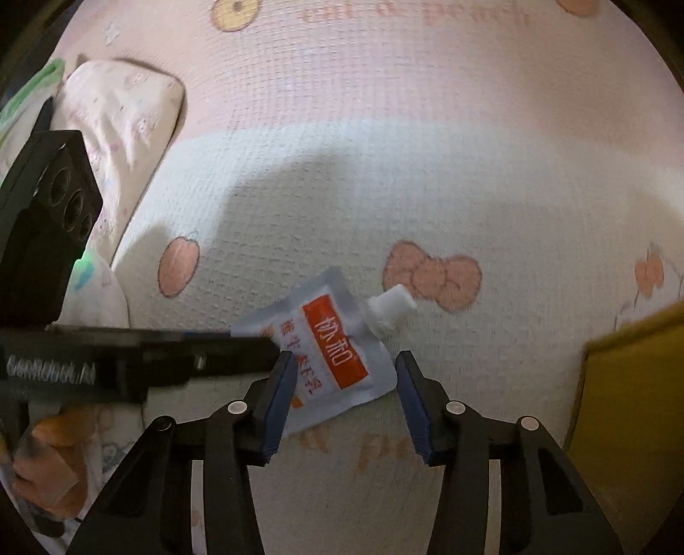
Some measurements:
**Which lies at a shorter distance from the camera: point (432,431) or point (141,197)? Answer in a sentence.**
Point (432,431) is closer to the camera.

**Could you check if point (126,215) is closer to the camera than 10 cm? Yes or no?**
no

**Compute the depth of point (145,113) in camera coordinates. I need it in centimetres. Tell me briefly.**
23.1 cm from the camera.

